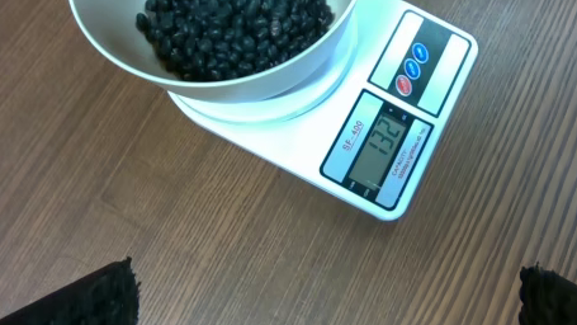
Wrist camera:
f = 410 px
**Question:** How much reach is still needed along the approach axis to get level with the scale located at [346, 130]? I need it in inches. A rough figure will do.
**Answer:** That'd be 7 in.

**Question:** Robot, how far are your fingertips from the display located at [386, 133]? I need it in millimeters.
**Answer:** Roughly 193 mm.

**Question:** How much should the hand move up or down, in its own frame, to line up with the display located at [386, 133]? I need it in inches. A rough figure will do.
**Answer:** Shift 2 in down.

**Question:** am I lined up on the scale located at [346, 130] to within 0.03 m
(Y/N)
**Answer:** N

